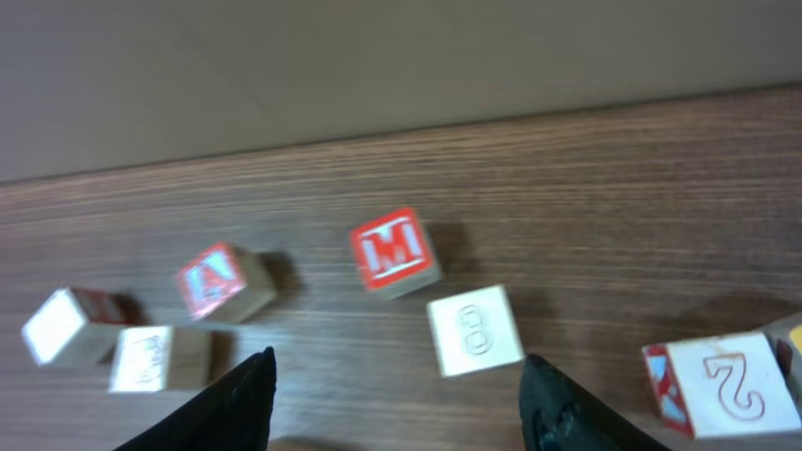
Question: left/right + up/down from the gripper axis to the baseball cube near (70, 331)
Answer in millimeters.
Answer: left: 173 millimeters / down: 69 millimeters

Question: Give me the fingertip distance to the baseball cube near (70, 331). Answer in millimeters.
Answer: 210 millimeters

